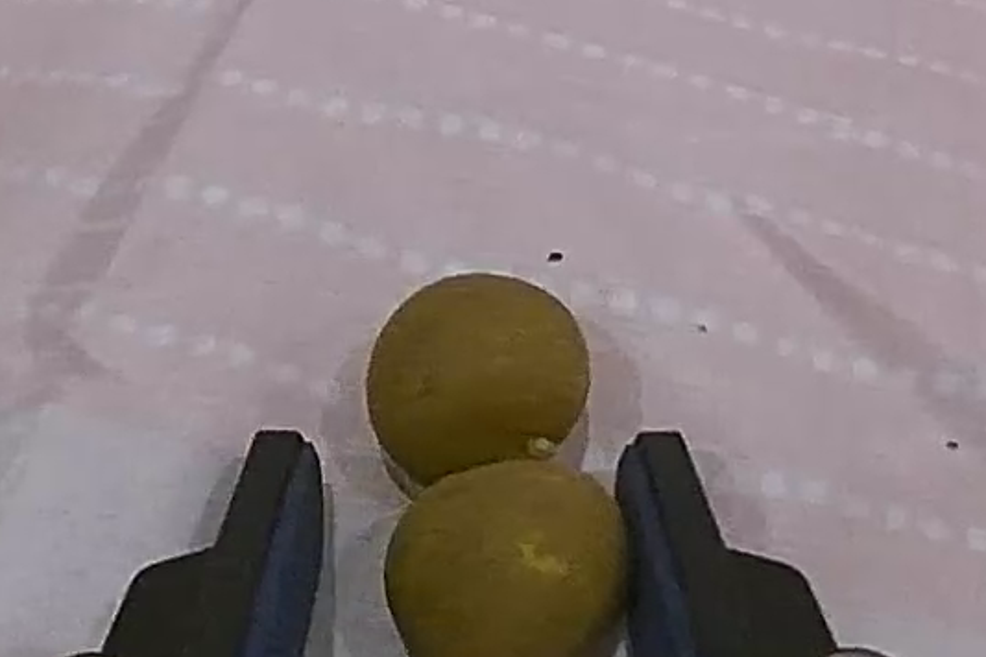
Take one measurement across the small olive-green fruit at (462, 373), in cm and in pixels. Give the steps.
Actual size ≈ 2.6 cm
Endpoints: (366, 397), (585, 345)
Apparent size = √((585 − 366)² + (397 − 345)²) = 225 px
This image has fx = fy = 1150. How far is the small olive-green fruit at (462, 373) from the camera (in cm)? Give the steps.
Distance = focal length × actual size / apparent size = 1150 × 2.6 / 225 = 13.3 cm
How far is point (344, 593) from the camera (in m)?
0.13
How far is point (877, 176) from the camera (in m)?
0.17
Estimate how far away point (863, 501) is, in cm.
14.1
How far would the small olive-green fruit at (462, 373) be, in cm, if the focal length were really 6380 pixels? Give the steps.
Distance = focal length × actual size / apparent size = 6380 × 2.6 / 225 = 73.7 cm
